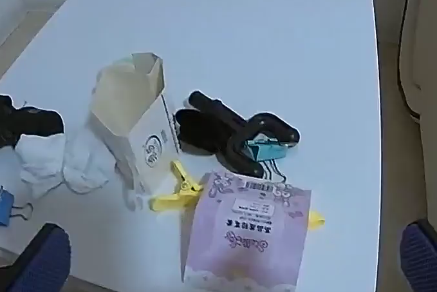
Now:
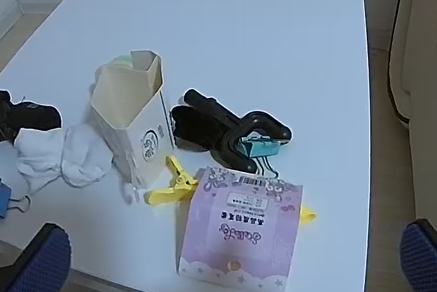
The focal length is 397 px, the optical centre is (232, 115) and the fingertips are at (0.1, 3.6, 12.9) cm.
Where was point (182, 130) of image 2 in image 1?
[187, 134]
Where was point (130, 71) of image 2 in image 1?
[132, 74]
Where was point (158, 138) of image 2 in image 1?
[161, 143]
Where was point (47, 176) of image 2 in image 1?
[49, 183]
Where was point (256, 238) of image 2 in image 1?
[263, 246]
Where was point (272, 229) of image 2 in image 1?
[280, 236]
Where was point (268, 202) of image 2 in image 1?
[275, 208]
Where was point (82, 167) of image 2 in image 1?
[85, 174]
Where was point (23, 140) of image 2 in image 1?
[24, 147]
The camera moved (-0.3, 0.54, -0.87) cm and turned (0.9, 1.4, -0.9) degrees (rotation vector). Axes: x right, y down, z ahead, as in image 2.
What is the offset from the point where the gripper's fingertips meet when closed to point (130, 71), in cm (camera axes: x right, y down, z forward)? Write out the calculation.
In image 1: (132, 74)
Lens distortion: small
Corrected for the turn = (132, 74) rotated by (-0.9, -1.4, 0.9) degrees = (122, 78)
Disparity in x = 122 − 130 = -8 px, too small to triangulate
Depth ≈ 24.5 cm
Right of the camera ≈ -6.5 cm
Down from the camera ≈ -2.8 cm
From the fingertips = (right, down, depth) − fingertips = (-6.5, -2.8, 24.5) − (0.1, 3.6, 12.9) = (-6.6, -6.4, 11.6) cm
Is that point where the fingertips would close? no
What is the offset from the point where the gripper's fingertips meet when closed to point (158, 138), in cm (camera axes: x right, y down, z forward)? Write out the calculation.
In image 1: (161, 143)
Lens distortion: small
Corrected for the turn = (161, 143) rotated by (-0.9, -1.4, 0.9) degrees = (150, 148)
Disparity in y = 148 − 138 = 10 px
Pixels from centre = 148 − 115 = 33 px
Depth = (focal length × move down − pixels from centre × move ahead) ÷ disparity = (397 × 0.54 − 33 × (-0.87)) ÷ 10 = (214.38 − (-28.71)) ÷ 10 = 243.09 ÷ 10 = 24.3 cm
Right of the camera = (x − centre x) × depth ÷ focal length = (158 − 232) × 24.3 ÷ 397 = -4.5 cm
Down from the camera = (y − centre y) × depth ÷ focal length = (138 − 115) × 24.3 ÷ 397 = 1.4 cm
From the fingertips = (right, down, depth) − fingertips = (-4.5, 1.4, 24.3) − (0.1, 3.6, 12.9) = (-4.6, -2.2, 11.4) cm
Is that point where the fingertips would close? no
